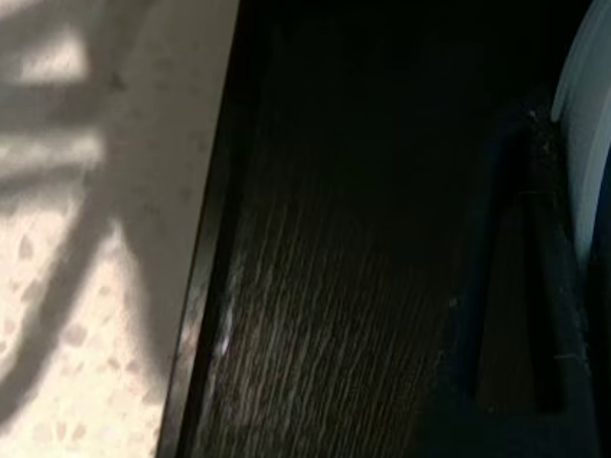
Operator: Quick one: depth of the spot at <378, 252>? Round it. Say it as you would aloud.
Robot: seventeen centimetres
Operator: Quick one: depth of the spot at <64, 277>? Round it. Say it as you would aloud.
Robot: eighteen centimetres
Operator: Quick one: depth of the spot at <262, 248>? Round it. Say it as you would aloud.
Robot: seventeen centimetres
Operator: Quick one: depth of the spot at <309, 95>? Round it. Say it as you would aloud.
Robot: sixteen centimetres
Operator: Quick one: depth of the spot at <371, 153>? Round it. Say it as you would aloud.
Robot: sixteen centimetres
Operator: Quick one: depth of the spot at <270, 267>? Round it. Say it as you would aloud.
Robot: seventeen centimetres
Operator: What's the z-distance of the spot at <260, 213> from the camera? Round it. Say it as you would aloud.
Robot: seventeen centimetres
